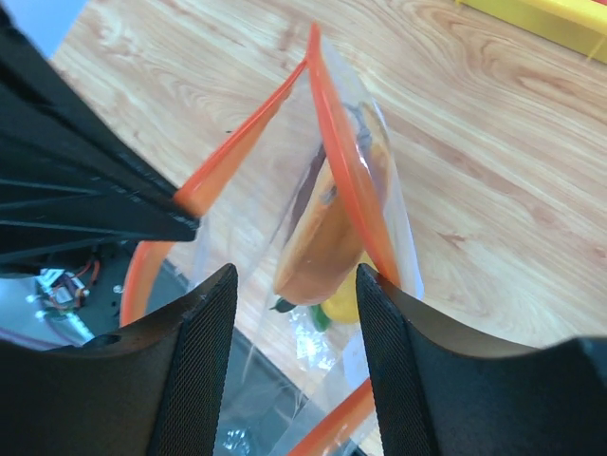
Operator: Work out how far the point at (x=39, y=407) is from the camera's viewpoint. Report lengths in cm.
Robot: About 4 cm.
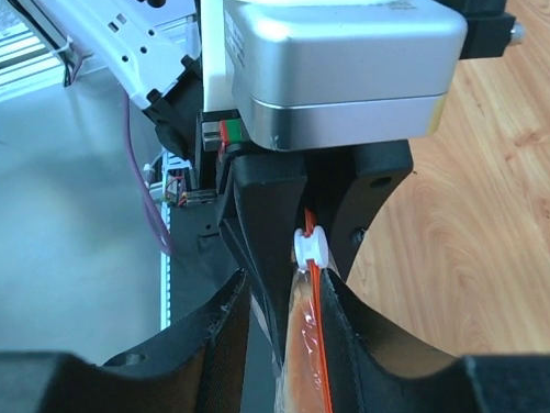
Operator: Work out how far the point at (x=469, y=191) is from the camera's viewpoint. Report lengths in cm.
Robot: About 44 cm.
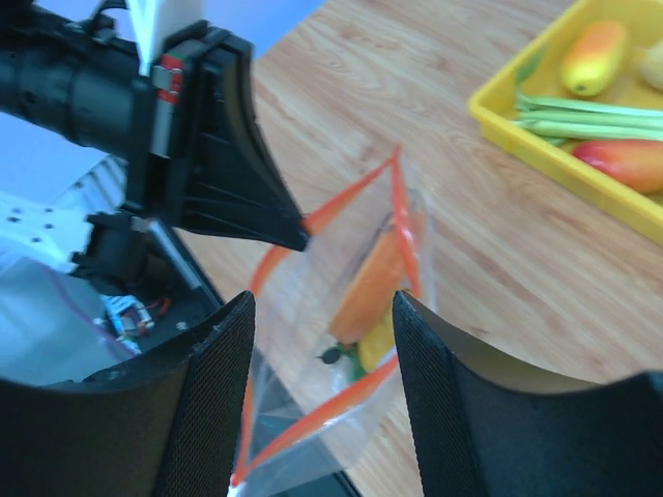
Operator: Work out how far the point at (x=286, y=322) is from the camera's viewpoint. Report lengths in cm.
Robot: About 50 cm.
